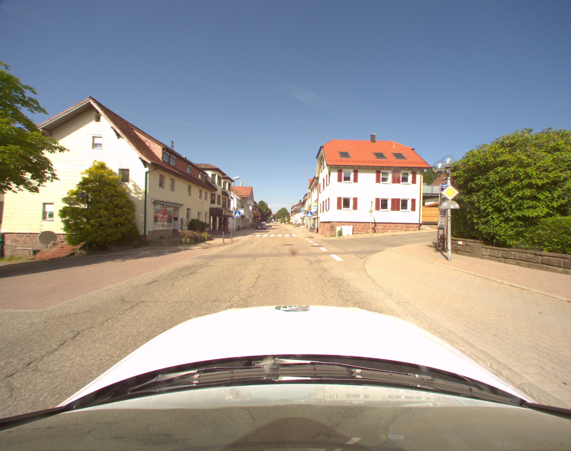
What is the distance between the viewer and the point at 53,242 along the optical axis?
14.8m

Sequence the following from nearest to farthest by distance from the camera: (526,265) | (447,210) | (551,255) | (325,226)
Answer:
(551,255), (526,265), (447,210), (325,226)

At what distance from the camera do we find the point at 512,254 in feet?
23.3

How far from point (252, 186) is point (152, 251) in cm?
4151

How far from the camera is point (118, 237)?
49.8ft

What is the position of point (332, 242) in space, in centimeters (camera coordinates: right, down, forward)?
(327, 138, 1637)

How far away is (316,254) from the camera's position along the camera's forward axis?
10.2m

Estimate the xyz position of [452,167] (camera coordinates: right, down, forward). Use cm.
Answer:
(654, -223, 859)

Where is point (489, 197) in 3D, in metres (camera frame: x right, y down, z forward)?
(6.97, -0.92, 7.46)

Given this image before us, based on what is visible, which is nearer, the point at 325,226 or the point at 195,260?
the point at 195,260

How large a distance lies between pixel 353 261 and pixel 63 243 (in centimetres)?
2042

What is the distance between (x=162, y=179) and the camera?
20920 millimetres

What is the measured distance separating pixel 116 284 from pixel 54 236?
51.8 feet

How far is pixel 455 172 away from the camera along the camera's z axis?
8.41m

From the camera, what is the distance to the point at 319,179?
103 ft

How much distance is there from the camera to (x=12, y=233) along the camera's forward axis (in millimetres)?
15837

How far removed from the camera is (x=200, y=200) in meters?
25.9

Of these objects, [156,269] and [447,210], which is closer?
[156,269]

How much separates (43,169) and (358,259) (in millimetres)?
14164

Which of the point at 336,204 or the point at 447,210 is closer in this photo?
the point at 447,210

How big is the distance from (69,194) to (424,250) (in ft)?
79.0

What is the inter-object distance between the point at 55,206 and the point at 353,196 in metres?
25.1

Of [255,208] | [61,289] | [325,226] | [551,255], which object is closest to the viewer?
[61,289]
